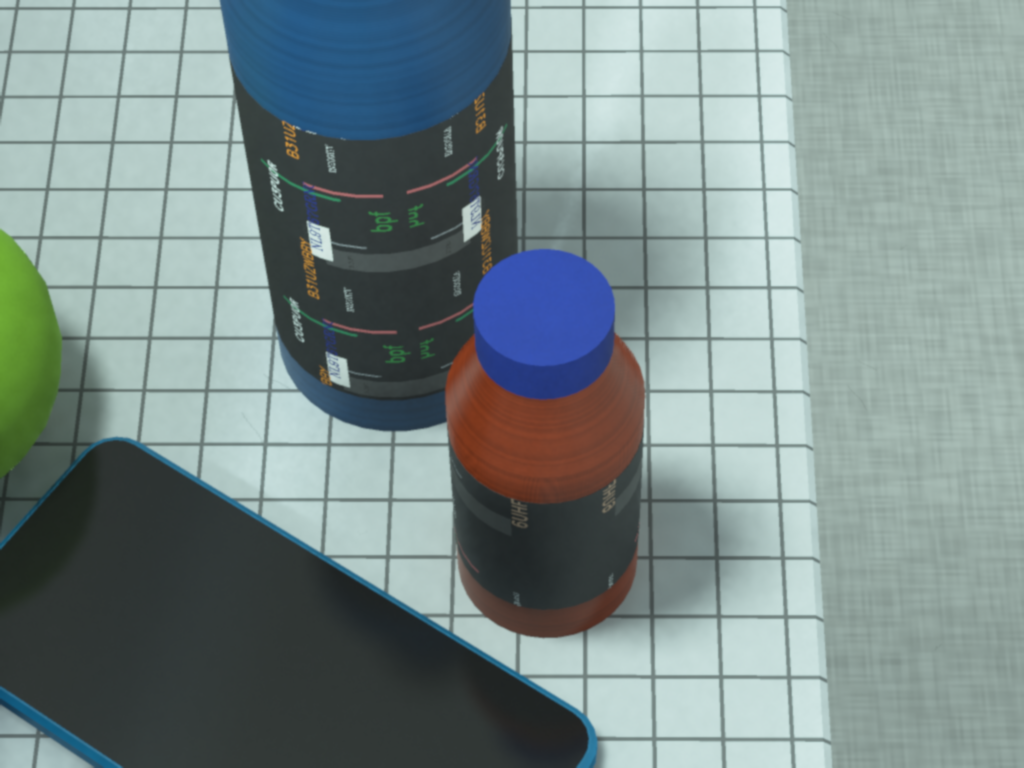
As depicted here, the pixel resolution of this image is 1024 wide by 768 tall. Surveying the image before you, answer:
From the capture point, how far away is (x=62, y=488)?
627 mm

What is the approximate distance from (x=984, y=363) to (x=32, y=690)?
4.100 ft

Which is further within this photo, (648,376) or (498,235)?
(648,376)

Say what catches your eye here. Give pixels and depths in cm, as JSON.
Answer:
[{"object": "bottle", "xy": [545, 448], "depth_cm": 54.2}]

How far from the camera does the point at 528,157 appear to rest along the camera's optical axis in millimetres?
691

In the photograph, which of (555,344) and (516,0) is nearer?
(555,344)

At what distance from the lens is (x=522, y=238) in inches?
26.62

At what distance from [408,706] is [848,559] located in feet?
3.659

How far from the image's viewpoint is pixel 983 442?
172.6 centimetres

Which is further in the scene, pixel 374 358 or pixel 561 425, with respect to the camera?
pixel 374 358

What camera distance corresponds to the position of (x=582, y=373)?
1.736 ft

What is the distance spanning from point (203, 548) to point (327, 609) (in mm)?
36

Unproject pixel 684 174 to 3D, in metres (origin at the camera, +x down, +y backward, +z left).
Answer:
(-0.057, -0.687, -0.047)

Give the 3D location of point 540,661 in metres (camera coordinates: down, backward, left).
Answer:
(0.067, -0.608, -0.007)

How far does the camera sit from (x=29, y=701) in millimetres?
595

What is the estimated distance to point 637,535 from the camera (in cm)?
60.3

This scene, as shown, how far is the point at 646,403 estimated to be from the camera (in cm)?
64.7

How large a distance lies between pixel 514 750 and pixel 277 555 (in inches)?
3.08
